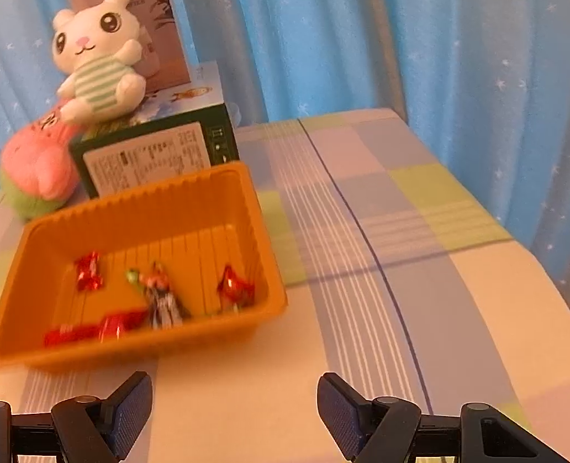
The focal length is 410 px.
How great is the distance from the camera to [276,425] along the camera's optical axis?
0.282 meters

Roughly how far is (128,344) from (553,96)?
2.768 feet

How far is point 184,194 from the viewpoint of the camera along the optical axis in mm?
439

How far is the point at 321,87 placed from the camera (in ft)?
2.583

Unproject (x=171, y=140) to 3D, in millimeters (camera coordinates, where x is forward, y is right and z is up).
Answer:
(471, -132, 110)

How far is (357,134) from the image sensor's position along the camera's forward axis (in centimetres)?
63.1

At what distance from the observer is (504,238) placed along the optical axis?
40.8 centimetres

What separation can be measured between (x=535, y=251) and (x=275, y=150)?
76.7 cm

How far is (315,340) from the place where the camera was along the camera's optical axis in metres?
0.340

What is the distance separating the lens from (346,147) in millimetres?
601

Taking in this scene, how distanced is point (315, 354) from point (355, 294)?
0.242ft

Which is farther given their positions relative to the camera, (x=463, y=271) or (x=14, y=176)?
(x=14, y=176)

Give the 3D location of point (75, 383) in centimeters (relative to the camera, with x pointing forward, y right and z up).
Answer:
(32.4, -18.9, -13.6)

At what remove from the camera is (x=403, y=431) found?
77mm

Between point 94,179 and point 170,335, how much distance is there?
287 millimetres

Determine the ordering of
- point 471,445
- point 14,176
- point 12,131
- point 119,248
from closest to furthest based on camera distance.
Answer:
point 471,445, point 119,248, point 14,176, point 12,131

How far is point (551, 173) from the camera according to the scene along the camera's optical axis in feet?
2.623

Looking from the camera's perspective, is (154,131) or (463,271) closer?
(463,271)

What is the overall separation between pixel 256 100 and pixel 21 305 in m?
0.535

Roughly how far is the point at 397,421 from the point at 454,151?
84.4 cm

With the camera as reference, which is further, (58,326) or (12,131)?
(12,131)

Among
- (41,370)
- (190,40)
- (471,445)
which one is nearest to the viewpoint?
(471,445)

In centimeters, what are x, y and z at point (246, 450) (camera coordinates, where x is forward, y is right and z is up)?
(26.7, -2.5, -15.6)
